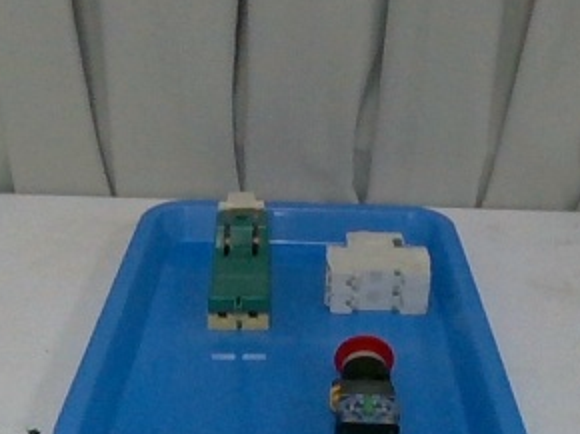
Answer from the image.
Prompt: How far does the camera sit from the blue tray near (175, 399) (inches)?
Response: Around 20.1 in.

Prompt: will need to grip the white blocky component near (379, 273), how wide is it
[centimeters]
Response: Somewhere near 7.4 cm.

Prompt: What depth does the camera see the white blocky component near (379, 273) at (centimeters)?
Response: Around 58.3 cm.

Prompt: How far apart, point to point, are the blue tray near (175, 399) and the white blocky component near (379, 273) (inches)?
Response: I get 6.9 in.

